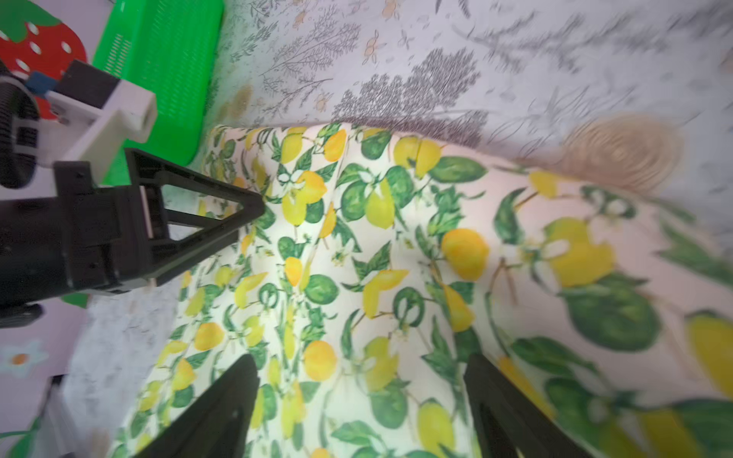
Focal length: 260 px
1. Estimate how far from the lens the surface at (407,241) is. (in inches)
5.3 in
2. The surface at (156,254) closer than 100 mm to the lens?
no
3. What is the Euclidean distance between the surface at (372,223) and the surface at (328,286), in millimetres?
50 mm
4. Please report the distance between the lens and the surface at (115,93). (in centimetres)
18.1 cm
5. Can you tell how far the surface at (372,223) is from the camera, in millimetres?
148 mm
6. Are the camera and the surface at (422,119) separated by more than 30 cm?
no
